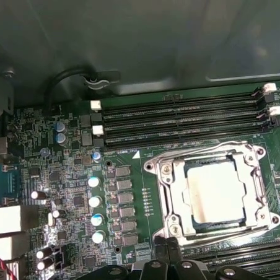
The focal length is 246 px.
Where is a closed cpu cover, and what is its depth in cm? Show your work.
Position in the image: (213, 152)
Edges: (160, 202), (263, 185)
Apparent size = √((263 - 160)² + (202 - 185)²) = 104 px
Real size ≈ 8.3 cm
Distance = focal length × real size / apparent size = 246 × 8.3 / 104 = 19.6 cm
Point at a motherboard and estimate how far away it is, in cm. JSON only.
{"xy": [71, 186], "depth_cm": 19.2}
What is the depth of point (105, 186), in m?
0.193
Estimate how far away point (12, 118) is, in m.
0.201
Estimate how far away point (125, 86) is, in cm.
20.3
